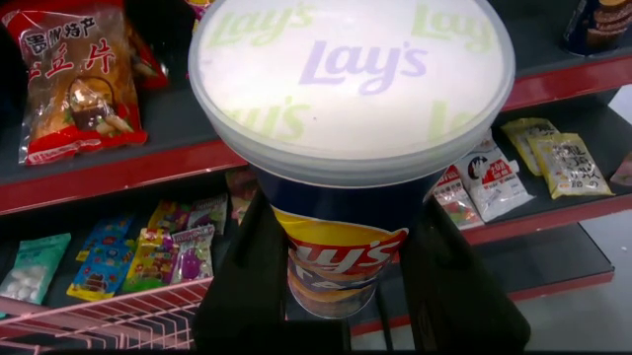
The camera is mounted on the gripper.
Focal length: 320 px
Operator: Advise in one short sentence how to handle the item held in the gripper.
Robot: Grip it gently around its sides so that neither the container nor its contents get crushed.
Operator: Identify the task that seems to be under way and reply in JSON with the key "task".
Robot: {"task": "moving a canister of chips between a store shelf and a shopping basket"}
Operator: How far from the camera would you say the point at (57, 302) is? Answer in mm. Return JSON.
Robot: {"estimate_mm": 769}
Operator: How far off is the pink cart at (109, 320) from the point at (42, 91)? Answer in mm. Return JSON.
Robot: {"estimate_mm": 392}
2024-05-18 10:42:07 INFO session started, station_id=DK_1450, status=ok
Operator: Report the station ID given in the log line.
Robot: Station ID DK_1450
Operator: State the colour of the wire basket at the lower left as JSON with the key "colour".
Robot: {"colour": "pink"}
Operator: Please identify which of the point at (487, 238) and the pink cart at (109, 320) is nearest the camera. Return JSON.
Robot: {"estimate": "pink cart at (109, 320)"}
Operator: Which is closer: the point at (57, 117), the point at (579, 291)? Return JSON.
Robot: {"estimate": "point at (57, 117)"}
